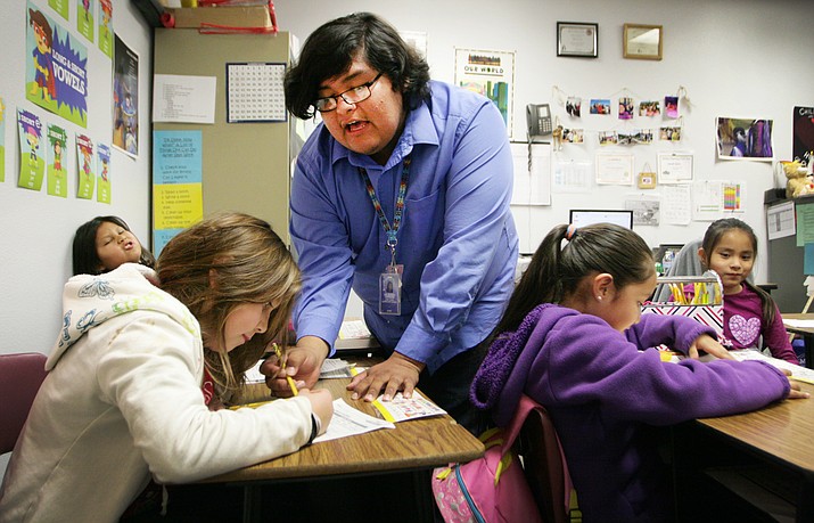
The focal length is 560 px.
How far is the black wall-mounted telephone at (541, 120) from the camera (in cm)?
398.2
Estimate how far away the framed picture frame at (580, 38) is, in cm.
402.7
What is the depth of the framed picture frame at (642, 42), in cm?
409.0
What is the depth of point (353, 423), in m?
0.936
